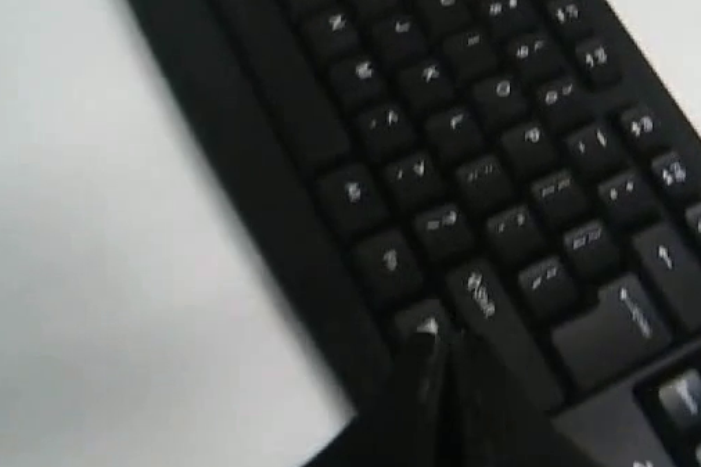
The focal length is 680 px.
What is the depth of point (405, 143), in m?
0.21
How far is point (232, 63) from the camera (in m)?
0.21
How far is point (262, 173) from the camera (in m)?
0.20
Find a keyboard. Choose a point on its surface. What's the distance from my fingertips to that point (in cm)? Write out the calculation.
Where the fingertips would meet: at (447, 418), depth ≈ 12.0 cm
Keyboard: at (444, 143), depth ≈ 21.0 cm
Ahead = object depth − fingertip depth = 21.0 − 12.0 = 9.0 cm
Right of the fingertips ≈ 0.0 cm
Down from the fingertips ≈ -5.9 cm
Total distance = √(ahead² + right² + down²) = √(9.0² + 0.0² + (-5.9)²) = 10.8 cm
